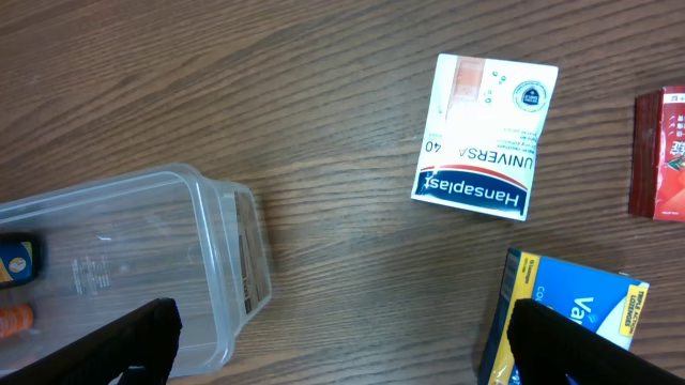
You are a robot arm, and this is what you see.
- Which way is the red box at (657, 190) from the gripper, left or right?
- Right.
- What is the depth value of the red box?
- Roughly 22.6 cm.
